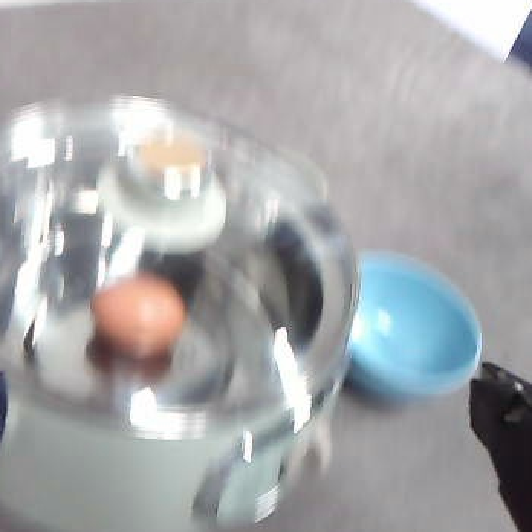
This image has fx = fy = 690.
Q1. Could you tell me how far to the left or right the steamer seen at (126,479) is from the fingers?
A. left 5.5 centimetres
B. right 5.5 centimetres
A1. A. left 5.5 centimetres

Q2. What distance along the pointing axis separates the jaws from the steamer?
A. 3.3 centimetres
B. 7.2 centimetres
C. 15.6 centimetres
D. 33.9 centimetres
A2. C. 15.6 centimetres

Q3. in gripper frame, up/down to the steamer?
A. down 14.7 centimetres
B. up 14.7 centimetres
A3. A. down 14.7 centimetres

